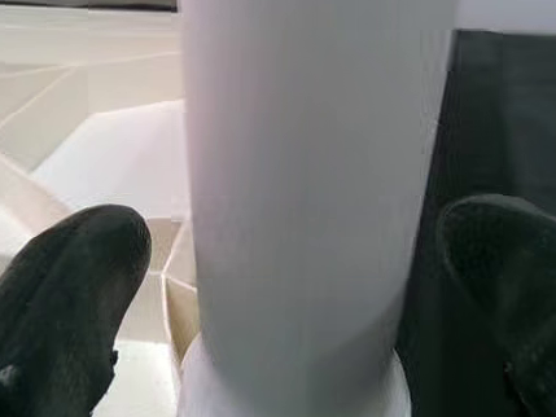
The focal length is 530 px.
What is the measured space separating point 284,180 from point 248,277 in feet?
0.059

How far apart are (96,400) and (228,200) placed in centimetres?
3.3

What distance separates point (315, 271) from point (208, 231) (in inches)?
0.71

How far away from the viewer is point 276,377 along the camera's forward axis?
8.8cm

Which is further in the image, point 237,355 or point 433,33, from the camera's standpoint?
point 237,355

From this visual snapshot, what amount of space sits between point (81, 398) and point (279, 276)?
0.100 feet

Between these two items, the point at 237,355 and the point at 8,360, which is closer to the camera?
the point at 8,360

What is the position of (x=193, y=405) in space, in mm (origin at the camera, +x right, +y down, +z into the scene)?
(-16, 37, 102)

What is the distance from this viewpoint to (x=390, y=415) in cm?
9.8

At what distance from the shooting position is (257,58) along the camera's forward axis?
0.060 metres

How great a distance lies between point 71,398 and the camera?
0.065m

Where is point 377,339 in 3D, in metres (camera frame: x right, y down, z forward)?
(0.016, 0.021, 0.087)

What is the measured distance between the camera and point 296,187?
0.070 metres

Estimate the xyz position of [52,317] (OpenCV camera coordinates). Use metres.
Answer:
(-0.028, 0.013, 0.065)

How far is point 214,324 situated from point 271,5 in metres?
0.055

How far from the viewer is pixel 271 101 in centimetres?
6.3

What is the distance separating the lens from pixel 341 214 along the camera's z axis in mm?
72

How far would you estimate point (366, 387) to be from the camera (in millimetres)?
89

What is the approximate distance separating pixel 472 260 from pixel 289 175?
39mm

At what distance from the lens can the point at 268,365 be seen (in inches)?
3.44
